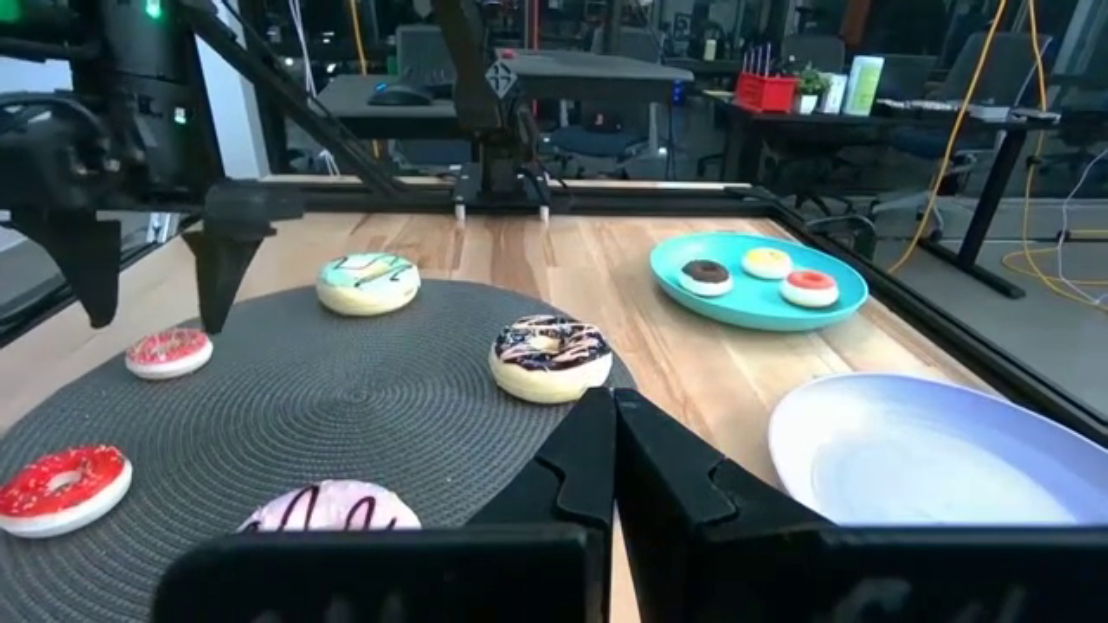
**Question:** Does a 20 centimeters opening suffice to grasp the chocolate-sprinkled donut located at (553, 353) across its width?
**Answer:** Yep

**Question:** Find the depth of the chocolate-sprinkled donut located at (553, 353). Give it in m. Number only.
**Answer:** 0.380

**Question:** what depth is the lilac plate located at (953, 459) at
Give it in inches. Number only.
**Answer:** 13.5

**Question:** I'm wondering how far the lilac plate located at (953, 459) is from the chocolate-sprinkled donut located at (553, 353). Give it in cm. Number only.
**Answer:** 25.8

